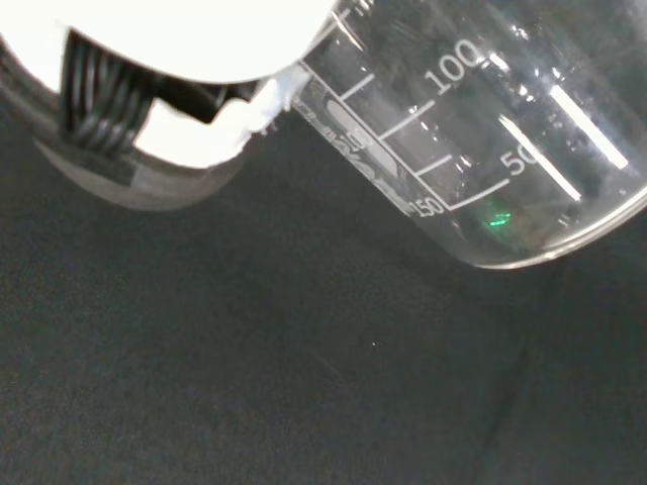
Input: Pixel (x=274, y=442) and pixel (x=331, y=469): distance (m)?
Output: A string stretched from pixel (x=274, y=442) to pixel (x=331, y=469) would measure 0.030m.
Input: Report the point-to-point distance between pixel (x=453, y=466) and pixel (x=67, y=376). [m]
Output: The direct distance between pixel (x=453, y=466) and pixel (x=67, y=376) works out to 0.179m.
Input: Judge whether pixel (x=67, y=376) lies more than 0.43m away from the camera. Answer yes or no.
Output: no
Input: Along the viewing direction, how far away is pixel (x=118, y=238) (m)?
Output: Relative to the camera, pixel (x=118, y=238) sits at a depth of 0.236m.
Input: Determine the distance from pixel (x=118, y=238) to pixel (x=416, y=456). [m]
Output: distance from pixel (x=118, y=238) to pixel (x=416, y=456) is roughly 0.166m
